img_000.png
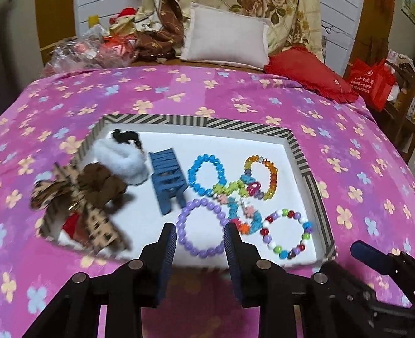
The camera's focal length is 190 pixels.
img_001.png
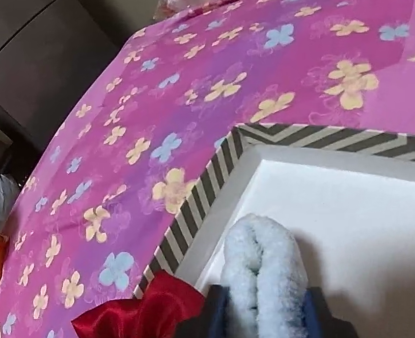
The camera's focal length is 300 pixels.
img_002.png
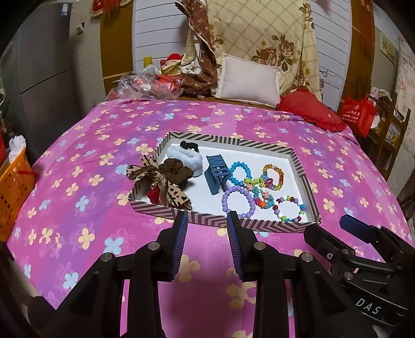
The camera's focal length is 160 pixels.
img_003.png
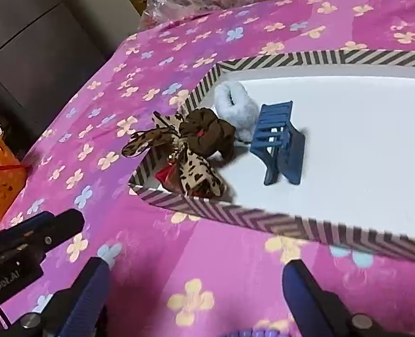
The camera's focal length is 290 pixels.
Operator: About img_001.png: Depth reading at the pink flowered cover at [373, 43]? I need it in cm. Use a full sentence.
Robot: The pink flowered cover at [373, 43] sits 24.6 centimeters from the camera.
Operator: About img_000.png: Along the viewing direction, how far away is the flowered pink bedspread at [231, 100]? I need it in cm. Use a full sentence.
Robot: The scene depth at the flowered pink bedspread at [231, 100] is 43.3 centimeters.
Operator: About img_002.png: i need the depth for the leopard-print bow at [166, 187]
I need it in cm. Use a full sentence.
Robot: The leopard-print bow at [166, 187] lies at roughly 24.8 centimeters from the camera.
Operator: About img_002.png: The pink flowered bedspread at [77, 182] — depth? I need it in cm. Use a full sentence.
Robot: Measured from the camera, the pink flowered bedspread at [77, 182] is 30.0 centimeters away.
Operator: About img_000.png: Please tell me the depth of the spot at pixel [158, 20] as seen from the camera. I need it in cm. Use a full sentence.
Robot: In camera coordinates, the spot at pixel [158, 20] has a depth of 68.8 centimeters.
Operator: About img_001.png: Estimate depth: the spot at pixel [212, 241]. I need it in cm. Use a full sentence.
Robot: In camera coordinates, the spot at pixel [212, 241] has a depth of 18.8 centimeters.
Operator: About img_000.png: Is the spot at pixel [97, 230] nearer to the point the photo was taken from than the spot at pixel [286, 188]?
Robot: Yes
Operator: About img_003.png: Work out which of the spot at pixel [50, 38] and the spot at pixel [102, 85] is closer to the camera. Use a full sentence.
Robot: In the comparison between the spot at pixel [50, 38] and the spot at pixel [102, 85], the closer to the camera is the spot at pixel [102, 85].
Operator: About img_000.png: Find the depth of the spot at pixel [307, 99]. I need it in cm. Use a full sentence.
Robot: The distance between the lens and the spot at pixel [307, 99] is 53.0 centimeters.
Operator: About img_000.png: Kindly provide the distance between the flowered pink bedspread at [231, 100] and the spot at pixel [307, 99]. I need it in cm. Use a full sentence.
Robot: The segment joining the flowered pink bedspread at [231, 100] and the spot at pixel [307, 99] has a length of 28.9 centimeters.
